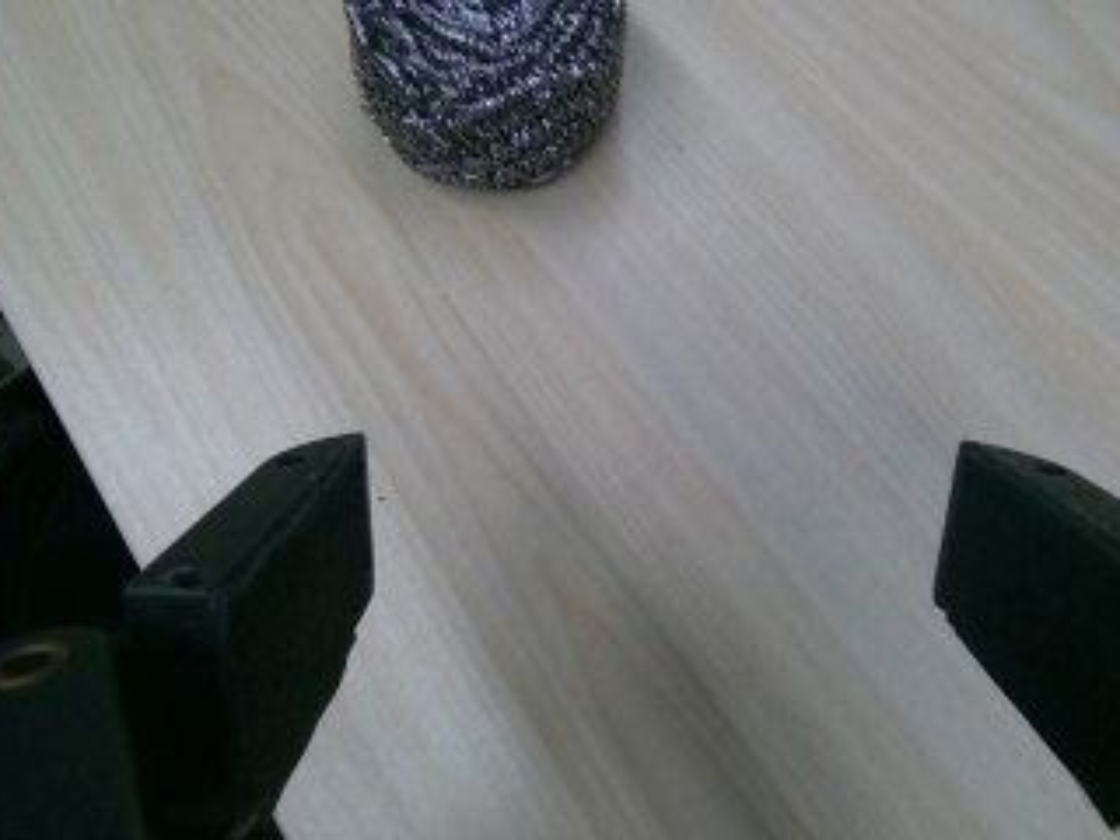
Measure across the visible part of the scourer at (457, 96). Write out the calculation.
Physical span ~ 5.4 cm
Edge pixels: (362, 96), (617, 96)
Span in pixels = 617 - 362 = 255 px
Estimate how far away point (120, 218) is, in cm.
17.9
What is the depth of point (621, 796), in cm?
14.3
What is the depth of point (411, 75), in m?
0.148
